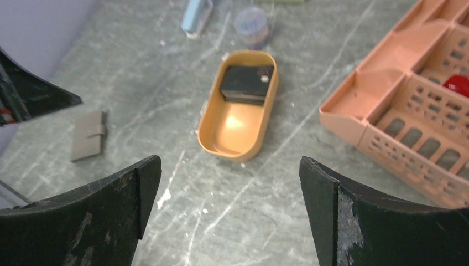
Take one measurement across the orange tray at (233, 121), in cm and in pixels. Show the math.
Physical size ≈ 10.9 cm
Edge pixels: (210, 94), (270, 112)
Apparent size = √((270 − 210)² + (112 − 94)²) = 63 px
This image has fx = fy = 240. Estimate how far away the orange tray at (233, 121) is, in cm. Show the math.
Distance from the camera = focal length × physical size ÷ apparent size = 240 × 10.9 ÷ 63 = 41.5 cm
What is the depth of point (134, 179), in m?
0.112
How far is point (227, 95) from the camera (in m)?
0.427
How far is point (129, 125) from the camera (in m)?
0.503
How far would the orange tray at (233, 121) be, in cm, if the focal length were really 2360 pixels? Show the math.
Distance from the camera = focal length × physical size ÷ apparent size = 2360 × 10.9 ÷ 63 = 408.3 cm
